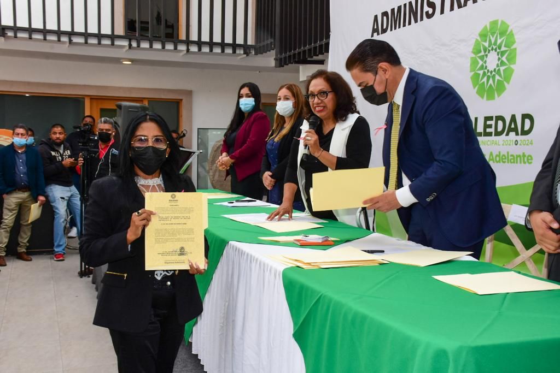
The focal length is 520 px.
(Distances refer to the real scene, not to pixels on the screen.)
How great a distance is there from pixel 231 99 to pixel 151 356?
9.08 meters

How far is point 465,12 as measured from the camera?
3775 mm

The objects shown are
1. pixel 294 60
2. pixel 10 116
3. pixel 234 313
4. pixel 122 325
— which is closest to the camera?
pixel 122 325

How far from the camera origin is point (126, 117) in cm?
570

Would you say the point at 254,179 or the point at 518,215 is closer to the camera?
the point at 518,215

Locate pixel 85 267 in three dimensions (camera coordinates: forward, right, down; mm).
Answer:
(5551, -2063, 862)

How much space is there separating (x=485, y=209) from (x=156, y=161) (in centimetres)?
135

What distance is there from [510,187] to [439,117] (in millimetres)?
1596

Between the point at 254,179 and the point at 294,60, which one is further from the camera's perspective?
the point at 294,60

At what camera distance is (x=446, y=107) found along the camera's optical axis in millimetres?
2133

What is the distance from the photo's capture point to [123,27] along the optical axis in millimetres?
9297

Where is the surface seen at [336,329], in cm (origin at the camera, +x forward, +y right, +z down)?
(144, 15, 39)

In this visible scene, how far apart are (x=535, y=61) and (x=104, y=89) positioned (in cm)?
815

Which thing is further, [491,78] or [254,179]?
[254,179]

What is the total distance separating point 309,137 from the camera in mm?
2578

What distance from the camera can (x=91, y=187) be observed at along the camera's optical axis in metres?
1.85

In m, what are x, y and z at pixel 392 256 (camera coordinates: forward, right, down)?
(1.96, 0.42, 0.26)

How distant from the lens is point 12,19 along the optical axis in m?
8.16

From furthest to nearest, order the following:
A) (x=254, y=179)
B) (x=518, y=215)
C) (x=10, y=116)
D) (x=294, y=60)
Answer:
(x=10, y=116) → (x=294, y=60) → (x=254, y=179) → (x=518, y=215)

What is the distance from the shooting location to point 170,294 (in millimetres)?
1845

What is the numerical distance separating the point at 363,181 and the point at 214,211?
1.48m

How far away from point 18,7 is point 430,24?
23.3 ft

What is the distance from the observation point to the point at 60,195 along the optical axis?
646cm
